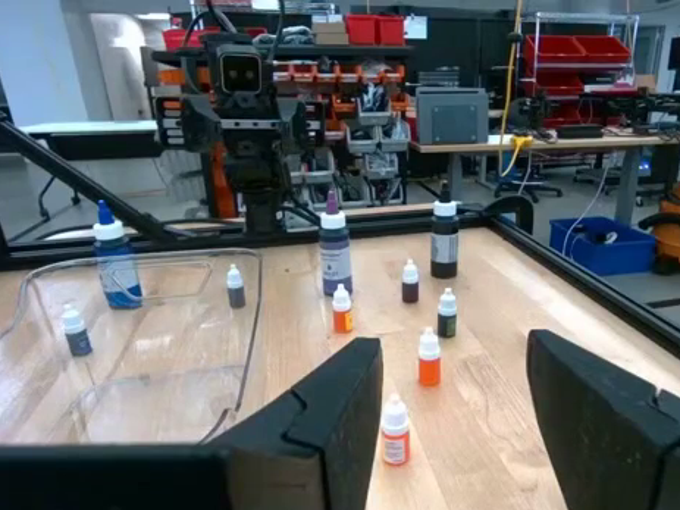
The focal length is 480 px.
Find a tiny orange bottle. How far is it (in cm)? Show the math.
Pixel: (429, 350)
Opposite edges: (429, 327), (429, 385)
Span in pixels = 385 - 327 = 58 px
Physical span ≈ 4.9 cm
Depth = focal length * physical span / span in pixels = 480 * 4.9 / 58 = 40.6 cm
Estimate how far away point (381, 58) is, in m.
2.12
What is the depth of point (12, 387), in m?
0.40
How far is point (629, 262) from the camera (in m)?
2.70
